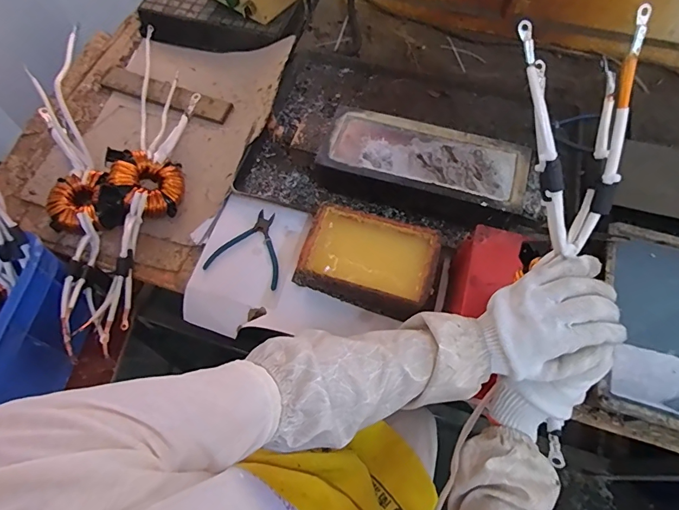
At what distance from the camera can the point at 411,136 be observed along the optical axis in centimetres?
73.8

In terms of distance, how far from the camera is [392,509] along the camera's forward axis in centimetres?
58.8

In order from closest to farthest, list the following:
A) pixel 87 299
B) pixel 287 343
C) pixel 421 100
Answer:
pixel 287 343, pixel 87 299, pixel 421 100

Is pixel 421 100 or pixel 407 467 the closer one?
pixel 407 467

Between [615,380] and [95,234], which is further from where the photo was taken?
[95,234]

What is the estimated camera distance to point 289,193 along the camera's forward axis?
0.779m

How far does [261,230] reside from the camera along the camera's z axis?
74.7 cm

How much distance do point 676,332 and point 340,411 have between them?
541mm

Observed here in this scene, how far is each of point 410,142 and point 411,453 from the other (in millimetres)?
497

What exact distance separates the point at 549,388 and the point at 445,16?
3.037 ft

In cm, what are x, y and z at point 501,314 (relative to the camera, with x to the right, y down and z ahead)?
(16.4, 6.1, 43.3)

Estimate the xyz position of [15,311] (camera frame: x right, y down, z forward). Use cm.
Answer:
(-46.6, 8.1, 61.7)

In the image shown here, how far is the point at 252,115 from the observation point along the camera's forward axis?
866 mm

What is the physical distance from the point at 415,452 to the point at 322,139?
0.528m

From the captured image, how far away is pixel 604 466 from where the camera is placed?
1.164m

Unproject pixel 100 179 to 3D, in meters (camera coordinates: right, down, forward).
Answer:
(-0.430, -0.136, 0.772)

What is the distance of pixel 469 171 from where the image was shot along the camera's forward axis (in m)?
0.703

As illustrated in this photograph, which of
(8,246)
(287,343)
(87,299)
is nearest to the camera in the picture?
(287,343)

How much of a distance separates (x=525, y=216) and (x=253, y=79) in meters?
0.629

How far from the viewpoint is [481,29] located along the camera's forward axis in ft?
3.341

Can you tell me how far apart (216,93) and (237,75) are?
0.209 ft

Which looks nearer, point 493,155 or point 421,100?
point 493,155

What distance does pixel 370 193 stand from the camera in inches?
29.89
